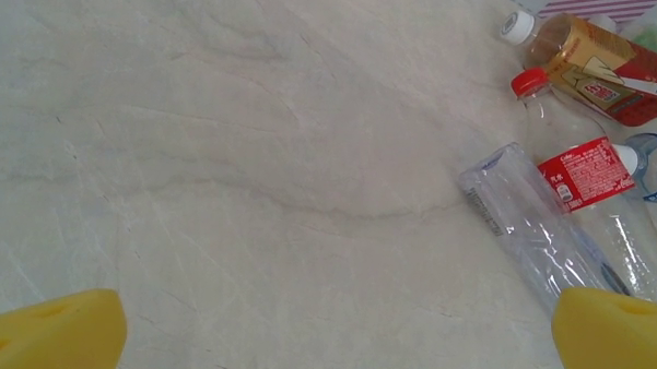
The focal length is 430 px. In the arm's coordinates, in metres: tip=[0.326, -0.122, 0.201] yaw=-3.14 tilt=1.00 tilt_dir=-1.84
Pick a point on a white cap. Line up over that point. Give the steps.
White cap: pixel (519, 23)
Going straight down, the gripper lands at: (211, 352)
Error right in the picture ≈ 0.239 m
Error up in the picture ≈ 0.284 m
Picture right, in the arm's axes = (cos(yaw), sin(yaw)) = (cos(-3.14), sin(-3.14)) = (-1.000, -0.002)
Picture up, in the arm's axes = (-sin(yaw), cos(yaw)) = (0.002, -1.000)
Move = error right × picture right + error up × picture up = 0.239 × (-1.000, -0.002) + 0.284 × (0.002, -1.000) = (-0.238, -0.284) m
Target = tip + move = (0.326, -0.122) + (-0.238, -0.284) = (0.088, -0.406) m
Distance to move = √((-0.238)² + (-0.284)²) = 0.371 m
Lined up to begin with (within 0.02 m)? 0.371 ≥ 0.02, so no
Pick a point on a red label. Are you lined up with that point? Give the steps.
Red label: pixel (587, 175)
Going straight down, the gripper lands at: (211, 352)
Error right in the picture ≈ 0.263 m
Error up in the picture ≈ 0.128 m
Picture right, in the arm's axes = (cos(yaw), sin(yaw)) = (cos(-3.14), sin(-3.14)) = (-1.000, -0.002)
Picture up, in the arm's axes = (-sin(yaw), cos(yaw)) = (0.002, -1.000)
Move = error right × picture right + error up × picture up = 0.263 × (-1.000, -0.002) + 0.128 × (0.002, -1.000) = (-0.263, -0.129) m
Target = tip + move = (0.326, -0.122) + (-0.263, -0.129) = (0.063, -0.251) m
Distance to move = √((-0.263)² + (-0.129)²) = 0.293 m
Lined up (within 0.02 m)? 0.293 ≥ 0.02, so no
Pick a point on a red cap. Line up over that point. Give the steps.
Red cap: pixel (531, 80)
Going straight down, the gripper lands at: (211, 352)
Error right in the picture ≈ 0.240 m
Error up in the picture ≈ 0.221 m
Picture right, in the arm's axes = (cos(yaw), sin(yaw)) = (cos(-3.14), sin(-3.14)) = (-1.000, -0.002)
Picture up, in the arm's axes = (-sin(yaw), cos(yaw)) = (0.002, -1.000)
Move = error right × picture right + error up × picture up = 0.240 × (-1.000, -0.002) + 0.221 × (0.002, -1.000) = (-0.240, -0.221) m
Target = tip + move = (0.326, -0.122) + (-0.240, -0.221) = (0.086, -0.343) m
Distance to move = √((-0.240)² + (-0.221)²) = 0.326 m
Lined up to begin with (within 0.02 m)? 0.326 ≥ 0.02, so no
